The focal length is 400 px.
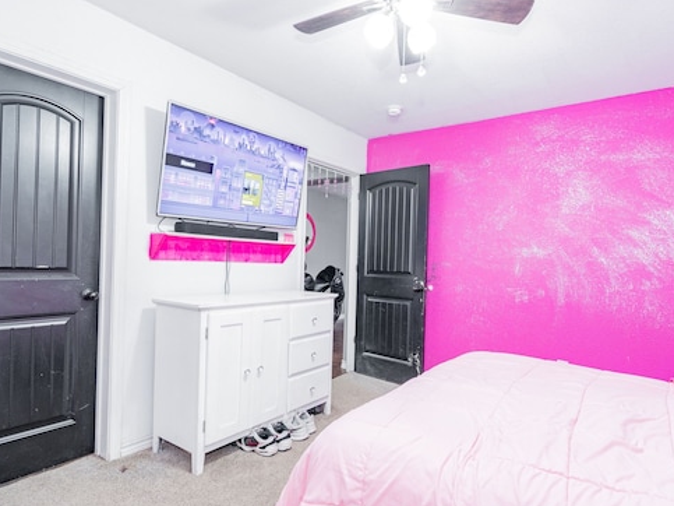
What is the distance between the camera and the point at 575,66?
245cm

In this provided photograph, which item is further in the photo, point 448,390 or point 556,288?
point 556,288

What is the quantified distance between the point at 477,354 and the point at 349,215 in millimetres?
2340

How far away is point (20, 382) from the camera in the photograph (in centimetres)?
204

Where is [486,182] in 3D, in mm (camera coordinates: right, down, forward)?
(1311, -611, 3412)

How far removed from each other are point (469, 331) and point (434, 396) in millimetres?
2129

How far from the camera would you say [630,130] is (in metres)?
2.76

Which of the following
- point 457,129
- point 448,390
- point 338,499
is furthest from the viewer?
point 457,129

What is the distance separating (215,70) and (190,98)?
0.30m

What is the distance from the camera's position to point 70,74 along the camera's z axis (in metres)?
2.10

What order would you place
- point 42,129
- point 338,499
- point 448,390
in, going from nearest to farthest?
point 338,499, point 448,390, point 42,129

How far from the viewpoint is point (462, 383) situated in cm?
163

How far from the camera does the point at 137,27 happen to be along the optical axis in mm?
2355

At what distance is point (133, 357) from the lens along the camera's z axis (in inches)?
92.5

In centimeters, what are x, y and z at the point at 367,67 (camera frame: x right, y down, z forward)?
(21, -121, 264)

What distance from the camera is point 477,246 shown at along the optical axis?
3.43m

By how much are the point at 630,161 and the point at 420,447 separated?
110 inches

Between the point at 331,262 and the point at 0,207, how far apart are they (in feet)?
19.7

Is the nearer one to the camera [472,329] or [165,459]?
[165,459]

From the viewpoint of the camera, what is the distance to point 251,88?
299cm

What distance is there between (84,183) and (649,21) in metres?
3.06

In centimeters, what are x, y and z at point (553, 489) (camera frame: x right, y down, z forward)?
(52, 57, 91)

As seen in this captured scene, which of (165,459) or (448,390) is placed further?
(165,459)
